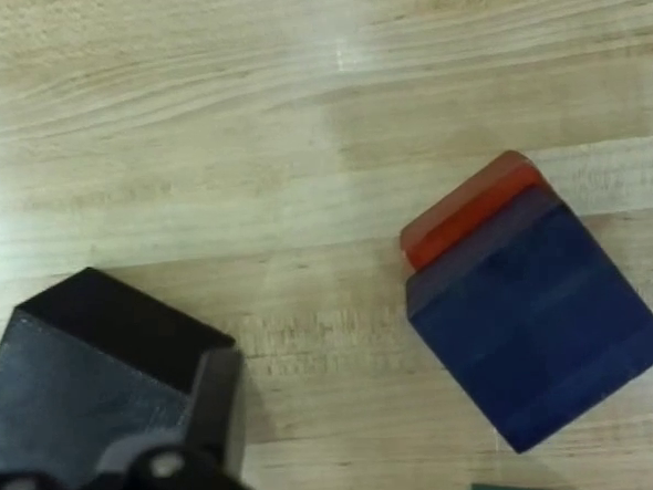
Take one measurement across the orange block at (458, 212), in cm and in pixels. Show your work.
Actual span ≈ 5.0 cm
Edge pixels: (401, 247), (536, 167)
Span in pixels = √((536 − 401)² + (247 − 167)²) = 157 px
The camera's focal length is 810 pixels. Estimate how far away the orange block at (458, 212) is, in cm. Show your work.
Depth = focal length × actual span / span in pixels = 810 × 5.0 / 157 = 25.8 cm
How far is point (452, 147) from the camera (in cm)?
30.1
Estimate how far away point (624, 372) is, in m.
0.209
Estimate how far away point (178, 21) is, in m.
0.302
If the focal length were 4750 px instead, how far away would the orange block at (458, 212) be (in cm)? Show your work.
Depth = focal length × actual span / span in pixels = 4750 × 5.0 / 157 = 151.3 cm
